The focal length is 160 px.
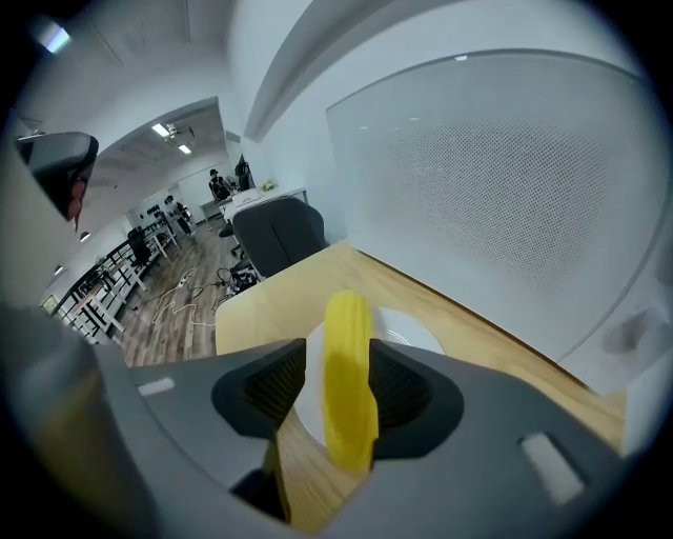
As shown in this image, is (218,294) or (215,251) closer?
(218,294)

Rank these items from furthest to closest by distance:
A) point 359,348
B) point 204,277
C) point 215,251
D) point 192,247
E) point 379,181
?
point 192,247 > point 215,251 > point 204,277 > point 379,181 > point 359,348

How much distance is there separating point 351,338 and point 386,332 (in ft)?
0.189

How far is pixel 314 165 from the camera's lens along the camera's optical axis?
0.872 m

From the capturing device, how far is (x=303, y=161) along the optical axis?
3.134ft

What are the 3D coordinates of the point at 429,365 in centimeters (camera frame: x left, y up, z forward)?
(-4.2, -4.5, 5.7)

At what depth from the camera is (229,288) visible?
1.328 metres

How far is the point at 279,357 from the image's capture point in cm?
7.0

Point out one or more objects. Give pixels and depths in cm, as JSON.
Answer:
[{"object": "cob", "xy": [349, 379], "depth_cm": 11.6}]

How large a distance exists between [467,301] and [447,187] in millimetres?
128

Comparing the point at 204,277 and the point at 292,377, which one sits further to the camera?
the point at 204,277

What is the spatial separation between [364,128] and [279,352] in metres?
0.226

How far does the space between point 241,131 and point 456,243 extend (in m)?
2.408

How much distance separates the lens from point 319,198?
3.375 ft

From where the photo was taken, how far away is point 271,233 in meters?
0.671

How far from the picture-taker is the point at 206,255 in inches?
95.68

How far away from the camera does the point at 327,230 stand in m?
1.154

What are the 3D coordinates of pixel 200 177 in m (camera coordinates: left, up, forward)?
(4.342, 2.799, 3.776)
